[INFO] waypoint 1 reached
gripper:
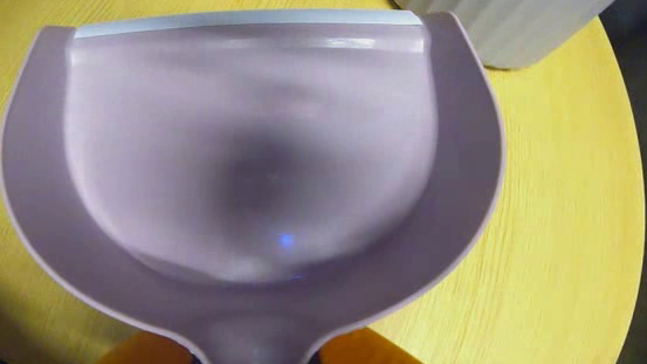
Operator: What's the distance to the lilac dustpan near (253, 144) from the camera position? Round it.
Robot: Around 6 in.
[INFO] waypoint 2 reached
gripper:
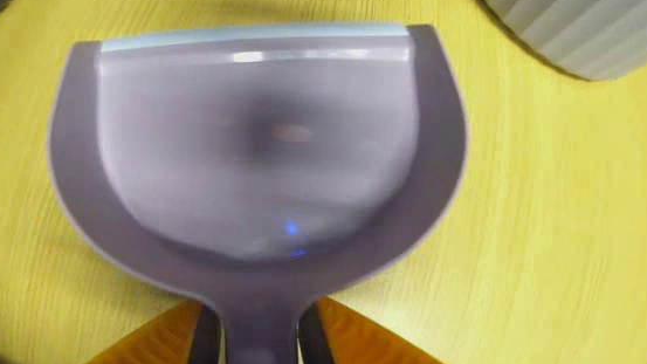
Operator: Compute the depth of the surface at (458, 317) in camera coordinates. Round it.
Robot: Around 7 in.
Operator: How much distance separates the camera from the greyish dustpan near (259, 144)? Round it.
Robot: Around 7 in.
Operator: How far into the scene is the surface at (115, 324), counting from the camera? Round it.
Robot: Around 6 in.
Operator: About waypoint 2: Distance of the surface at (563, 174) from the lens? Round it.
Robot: Around 8 in.
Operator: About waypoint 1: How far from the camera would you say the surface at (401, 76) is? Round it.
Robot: Around 7 in.
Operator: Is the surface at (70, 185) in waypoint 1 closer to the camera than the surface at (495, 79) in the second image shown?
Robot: Yep.
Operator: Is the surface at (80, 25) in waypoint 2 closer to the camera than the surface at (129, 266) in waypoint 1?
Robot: Nope.
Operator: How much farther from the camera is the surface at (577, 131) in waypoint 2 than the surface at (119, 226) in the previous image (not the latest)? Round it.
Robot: 3 in.
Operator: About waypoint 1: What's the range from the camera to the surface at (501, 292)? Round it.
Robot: Around 9 in.
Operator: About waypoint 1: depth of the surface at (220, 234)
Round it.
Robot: Around 6 in.
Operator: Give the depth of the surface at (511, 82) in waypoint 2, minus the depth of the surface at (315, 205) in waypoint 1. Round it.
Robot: 2 in.
